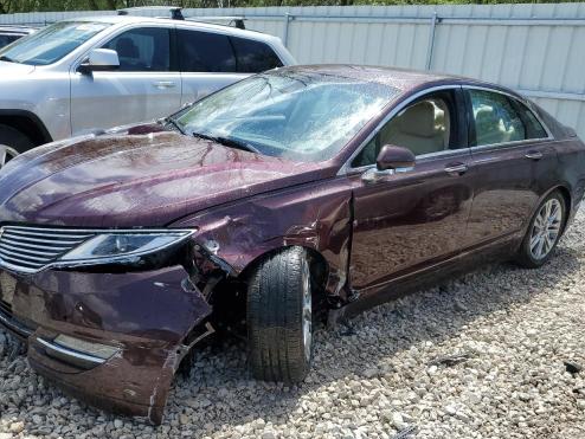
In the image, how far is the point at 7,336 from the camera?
3.31 metres

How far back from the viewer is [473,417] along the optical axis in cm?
319

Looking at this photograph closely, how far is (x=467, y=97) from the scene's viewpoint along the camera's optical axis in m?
4.43

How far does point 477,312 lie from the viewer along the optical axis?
4455 millimetres

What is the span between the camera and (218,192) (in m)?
2.97

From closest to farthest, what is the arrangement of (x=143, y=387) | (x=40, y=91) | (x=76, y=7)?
(x=143, y=387), (x=40, y=91), (x=76, y=7)

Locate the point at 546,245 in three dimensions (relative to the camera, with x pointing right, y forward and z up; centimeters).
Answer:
(217, 546, -23)

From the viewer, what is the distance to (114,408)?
2700mm

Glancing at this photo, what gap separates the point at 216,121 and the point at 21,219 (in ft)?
5.09

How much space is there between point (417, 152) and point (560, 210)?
205 cm

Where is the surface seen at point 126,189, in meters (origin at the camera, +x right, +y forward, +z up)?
(-0.79, 2.93, 0.14)

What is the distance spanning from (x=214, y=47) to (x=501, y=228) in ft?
12.1

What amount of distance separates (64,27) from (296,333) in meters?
4.79

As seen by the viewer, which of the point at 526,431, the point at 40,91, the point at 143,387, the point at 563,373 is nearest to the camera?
the point at 143,387

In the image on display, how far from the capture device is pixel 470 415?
126 inches

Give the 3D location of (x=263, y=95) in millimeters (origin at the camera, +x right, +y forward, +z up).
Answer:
(-196, 4214, 834)

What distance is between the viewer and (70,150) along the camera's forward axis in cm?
359

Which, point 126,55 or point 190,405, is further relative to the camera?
point 126,55

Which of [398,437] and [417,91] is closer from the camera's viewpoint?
[398,437]

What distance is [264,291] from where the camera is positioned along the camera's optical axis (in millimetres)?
2937

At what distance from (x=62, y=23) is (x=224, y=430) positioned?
520cm

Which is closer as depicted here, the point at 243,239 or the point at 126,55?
the point at 243,239

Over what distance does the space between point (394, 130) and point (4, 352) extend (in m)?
2.56
